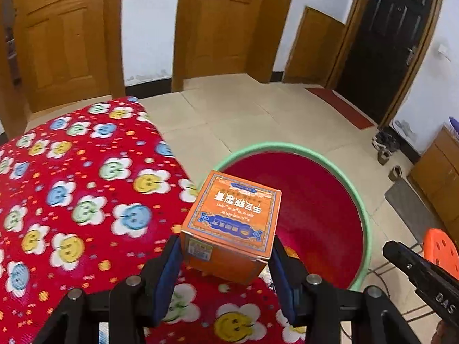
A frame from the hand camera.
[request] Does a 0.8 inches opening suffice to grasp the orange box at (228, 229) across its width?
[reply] No
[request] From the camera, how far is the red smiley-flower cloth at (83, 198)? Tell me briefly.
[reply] The z-distance from the camera to the red smiley-flower cloth at (83, 198) is 7 inches.
